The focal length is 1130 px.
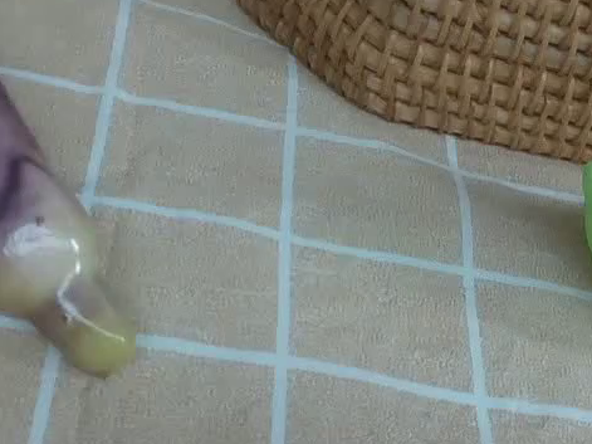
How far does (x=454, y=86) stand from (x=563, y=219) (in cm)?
5.3

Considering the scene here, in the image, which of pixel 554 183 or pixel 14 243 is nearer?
pixel 14 243

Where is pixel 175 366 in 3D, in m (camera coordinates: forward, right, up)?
(0.259, -0.028, -0.033)

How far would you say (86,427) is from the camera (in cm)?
24.1

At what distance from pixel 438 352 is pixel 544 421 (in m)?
0.032

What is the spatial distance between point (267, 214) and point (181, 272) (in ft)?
0.115

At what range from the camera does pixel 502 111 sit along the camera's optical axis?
33.5 centimetres

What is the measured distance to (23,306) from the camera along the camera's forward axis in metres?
0.247

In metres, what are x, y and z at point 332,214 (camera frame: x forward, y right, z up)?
(0.313, 0.010, 0.002)

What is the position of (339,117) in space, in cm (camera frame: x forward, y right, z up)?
(34.5, 1.3, 3.2)

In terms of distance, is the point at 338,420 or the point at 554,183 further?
the point at 554,183

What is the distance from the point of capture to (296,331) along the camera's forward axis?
27.8 centimetres

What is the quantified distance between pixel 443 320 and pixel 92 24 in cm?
14.0

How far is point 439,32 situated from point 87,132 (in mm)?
99

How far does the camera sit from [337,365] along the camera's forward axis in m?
0.274

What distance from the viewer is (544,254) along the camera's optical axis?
32.8 centimetres

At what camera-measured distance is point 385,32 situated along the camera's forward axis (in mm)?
316

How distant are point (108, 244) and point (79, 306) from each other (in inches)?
1.42

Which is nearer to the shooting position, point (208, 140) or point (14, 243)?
point (14, 243)

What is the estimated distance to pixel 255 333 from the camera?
273 millimetres

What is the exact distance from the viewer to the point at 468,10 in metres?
0.306
